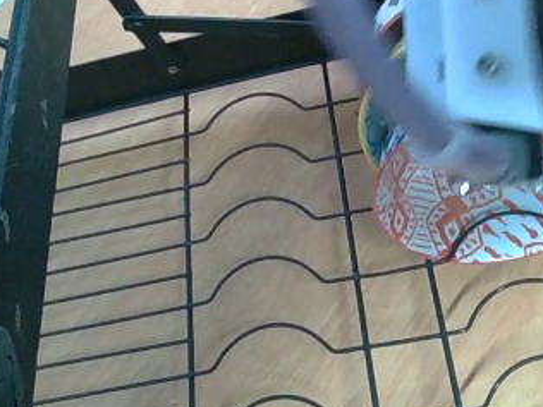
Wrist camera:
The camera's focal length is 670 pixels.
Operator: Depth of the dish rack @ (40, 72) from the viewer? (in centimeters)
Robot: 15.6 cm
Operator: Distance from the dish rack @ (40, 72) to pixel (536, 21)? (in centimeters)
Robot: 11.2 cm
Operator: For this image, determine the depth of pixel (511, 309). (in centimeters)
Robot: 33.8 cm
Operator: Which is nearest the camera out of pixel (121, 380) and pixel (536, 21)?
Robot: Pixel (536, 21)
